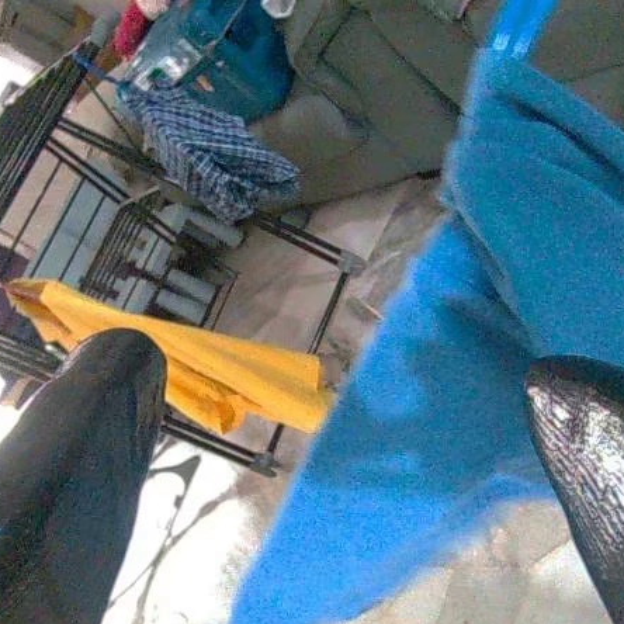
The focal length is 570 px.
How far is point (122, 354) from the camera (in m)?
0.09
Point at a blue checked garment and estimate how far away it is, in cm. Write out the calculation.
Position in the image: (207, 151)
Edge pixels: (174, 180), (230, 115)
Size in the image = √((230 - 174)² + (180 - 115)²) = 86 px
True size ≈ 13.8 cm
Distance = focal length × true size / size in the image = 570 × 13.8 / 86 = 91.5 cm
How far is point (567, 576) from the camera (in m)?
0.79
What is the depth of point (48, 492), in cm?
6.0
